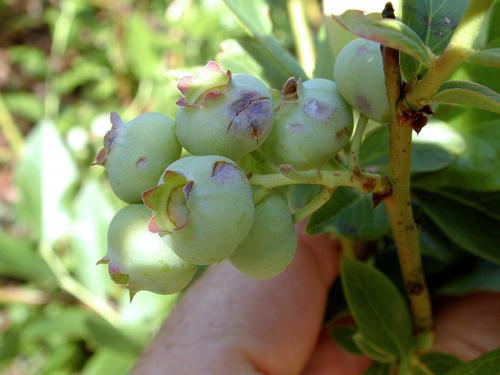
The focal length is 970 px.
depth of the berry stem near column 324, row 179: 112 millimetres
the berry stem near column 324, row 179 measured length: 16 millimetres
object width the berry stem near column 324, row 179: 2 millimetres
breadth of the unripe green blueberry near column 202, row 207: 11 millimetres
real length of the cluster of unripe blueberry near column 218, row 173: 39 millimetres
